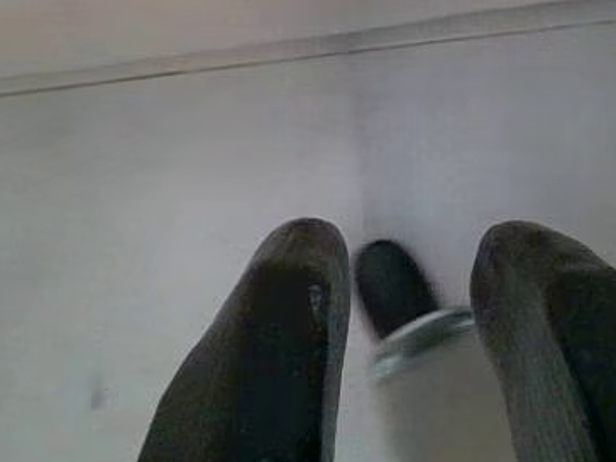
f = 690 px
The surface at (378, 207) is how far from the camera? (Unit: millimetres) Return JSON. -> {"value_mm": 661}
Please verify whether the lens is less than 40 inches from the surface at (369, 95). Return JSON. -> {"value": true}
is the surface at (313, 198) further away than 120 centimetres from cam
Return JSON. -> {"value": false}
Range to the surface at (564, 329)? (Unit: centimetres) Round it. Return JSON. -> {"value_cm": 7}
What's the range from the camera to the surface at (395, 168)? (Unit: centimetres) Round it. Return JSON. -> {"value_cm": 66}
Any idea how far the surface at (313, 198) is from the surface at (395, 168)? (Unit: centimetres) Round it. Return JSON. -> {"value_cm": 8}
